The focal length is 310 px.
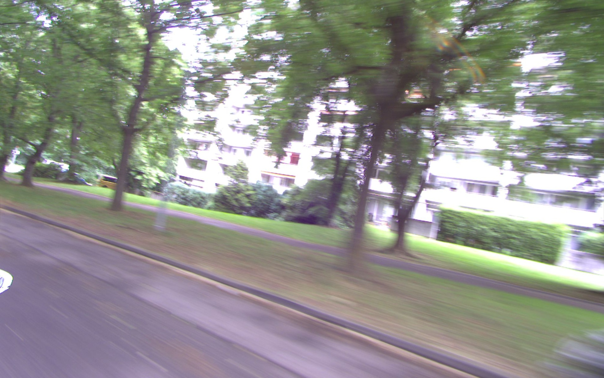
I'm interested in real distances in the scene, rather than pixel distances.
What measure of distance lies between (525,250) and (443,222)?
16.8 ft

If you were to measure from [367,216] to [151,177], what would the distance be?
110ft

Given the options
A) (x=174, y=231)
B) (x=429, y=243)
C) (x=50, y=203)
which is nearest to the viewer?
(x=174, y=231)

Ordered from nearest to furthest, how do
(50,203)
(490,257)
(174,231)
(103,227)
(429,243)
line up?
(103,227), (174,231), (50,203), (490,257), (429,243)

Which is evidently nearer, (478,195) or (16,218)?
(16,218)

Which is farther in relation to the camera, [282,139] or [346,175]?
[346,175]

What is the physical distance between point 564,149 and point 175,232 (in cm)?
1394

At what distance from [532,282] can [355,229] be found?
25.9ft

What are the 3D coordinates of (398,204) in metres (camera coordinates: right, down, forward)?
(4.02, 0.31, 13.16)

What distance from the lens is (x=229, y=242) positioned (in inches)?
355

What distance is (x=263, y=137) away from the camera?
53.4ft

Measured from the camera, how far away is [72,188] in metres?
23.2

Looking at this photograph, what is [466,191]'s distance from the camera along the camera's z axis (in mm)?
29078

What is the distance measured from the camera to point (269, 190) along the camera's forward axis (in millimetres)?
28138

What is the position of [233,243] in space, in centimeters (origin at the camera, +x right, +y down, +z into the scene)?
(-194, 124, 860)

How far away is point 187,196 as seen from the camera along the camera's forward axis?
1241 inches

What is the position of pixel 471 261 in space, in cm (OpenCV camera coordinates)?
(745, 272, 1374)

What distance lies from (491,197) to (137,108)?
93.3ft

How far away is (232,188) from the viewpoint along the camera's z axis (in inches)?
1080

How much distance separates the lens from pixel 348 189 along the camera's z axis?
2268cm

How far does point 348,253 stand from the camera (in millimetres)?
6208

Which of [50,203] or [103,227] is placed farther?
[50,203]

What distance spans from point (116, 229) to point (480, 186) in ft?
103
